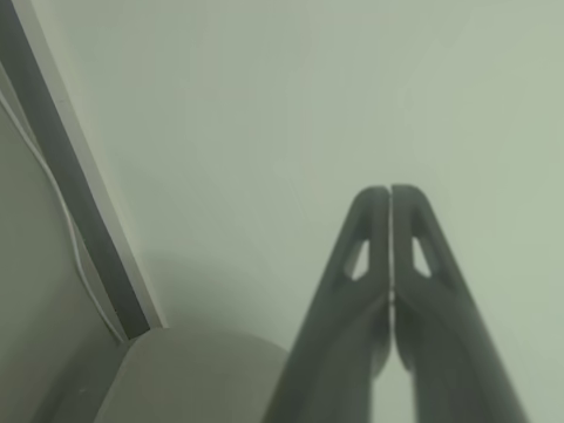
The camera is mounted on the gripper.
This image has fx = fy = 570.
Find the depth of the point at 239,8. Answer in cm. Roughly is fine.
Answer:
66 cm
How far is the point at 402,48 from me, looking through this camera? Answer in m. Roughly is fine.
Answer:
0.64 m
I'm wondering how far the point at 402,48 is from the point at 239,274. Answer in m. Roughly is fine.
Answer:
0.45 m
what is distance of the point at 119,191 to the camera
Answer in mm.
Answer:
870 mm
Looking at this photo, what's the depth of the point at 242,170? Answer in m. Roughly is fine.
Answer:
0.80 m
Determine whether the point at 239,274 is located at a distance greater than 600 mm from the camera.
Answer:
yes
